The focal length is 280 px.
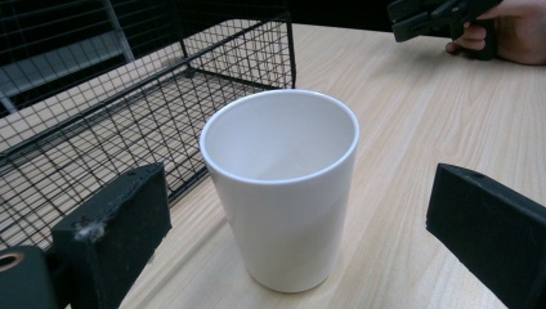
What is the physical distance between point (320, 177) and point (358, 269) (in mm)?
104

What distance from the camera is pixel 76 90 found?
445mm

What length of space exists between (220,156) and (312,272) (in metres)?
0.08

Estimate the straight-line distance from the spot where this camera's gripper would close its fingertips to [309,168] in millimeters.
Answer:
69

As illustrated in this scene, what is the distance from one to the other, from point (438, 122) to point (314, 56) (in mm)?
235

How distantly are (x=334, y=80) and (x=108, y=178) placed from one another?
292mm

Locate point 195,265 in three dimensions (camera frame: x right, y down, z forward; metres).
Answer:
(-0.052, 0.075, 0.187)

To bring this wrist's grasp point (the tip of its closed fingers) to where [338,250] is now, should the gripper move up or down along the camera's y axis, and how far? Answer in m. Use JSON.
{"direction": "down", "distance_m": 0.050}

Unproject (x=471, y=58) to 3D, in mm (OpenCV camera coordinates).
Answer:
(281, -134, 388)

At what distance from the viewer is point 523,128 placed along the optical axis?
264mm

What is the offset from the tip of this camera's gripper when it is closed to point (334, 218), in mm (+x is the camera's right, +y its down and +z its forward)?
(18, 23, 16)

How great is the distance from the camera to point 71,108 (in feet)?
1.29

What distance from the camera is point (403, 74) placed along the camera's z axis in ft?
1.22

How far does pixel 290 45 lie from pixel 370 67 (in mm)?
154

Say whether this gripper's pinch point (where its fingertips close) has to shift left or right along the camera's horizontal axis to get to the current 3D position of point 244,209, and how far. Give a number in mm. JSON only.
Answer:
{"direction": "left", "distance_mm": 22}

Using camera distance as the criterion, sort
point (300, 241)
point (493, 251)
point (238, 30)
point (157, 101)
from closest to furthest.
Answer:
point (493, 251)
point (300, 241)
point (157, 101)
point (238, 30)

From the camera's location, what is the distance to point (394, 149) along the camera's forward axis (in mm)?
259

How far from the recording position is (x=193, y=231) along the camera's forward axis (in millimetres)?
209

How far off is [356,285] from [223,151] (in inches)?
4.43

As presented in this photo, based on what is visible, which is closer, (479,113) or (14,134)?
(479,113)

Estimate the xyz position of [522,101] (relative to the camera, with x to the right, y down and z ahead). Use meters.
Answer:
(0.270, -0.057, 0.298)

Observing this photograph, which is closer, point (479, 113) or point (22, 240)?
point (22, 240)

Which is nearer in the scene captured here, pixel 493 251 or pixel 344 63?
pixel 493 251

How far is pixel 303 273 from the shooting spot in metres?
0.15

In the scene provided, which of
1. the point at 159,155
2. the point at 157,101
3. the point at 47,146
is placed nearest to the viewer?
the point at 159,155

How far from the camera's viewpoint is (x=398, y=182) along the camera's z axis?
22.7 centimetres

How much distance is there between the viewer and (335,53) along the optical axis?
1.488ft
